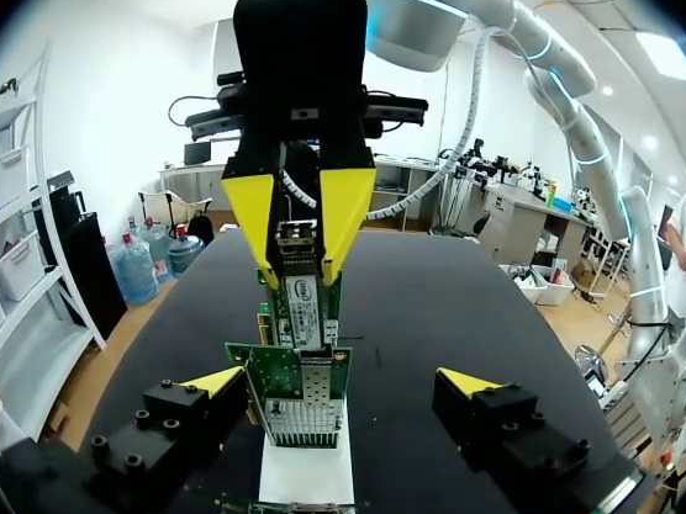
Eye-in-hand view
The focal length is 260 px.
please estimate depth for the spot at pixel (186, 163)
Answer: 2.176 metres
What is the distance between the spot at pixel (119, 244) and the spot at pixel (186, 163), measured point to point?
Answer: 1.231 metres
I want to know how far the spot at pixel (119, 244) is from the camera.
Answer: 1.299 metres
